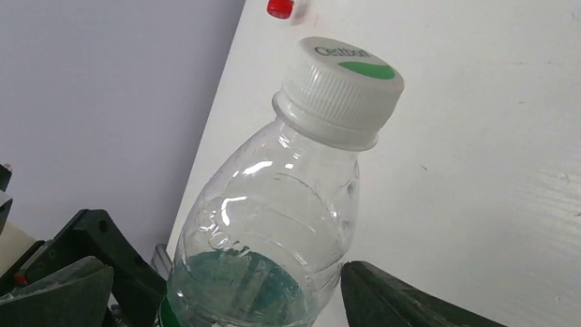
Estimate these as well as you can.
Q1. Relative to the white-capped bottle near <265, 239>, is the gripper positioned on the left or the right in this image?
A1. left

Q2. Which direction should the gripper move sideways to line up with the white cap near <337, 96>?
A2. right

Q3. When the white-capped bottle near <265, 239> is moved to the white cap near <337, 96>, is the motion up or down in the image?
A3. up

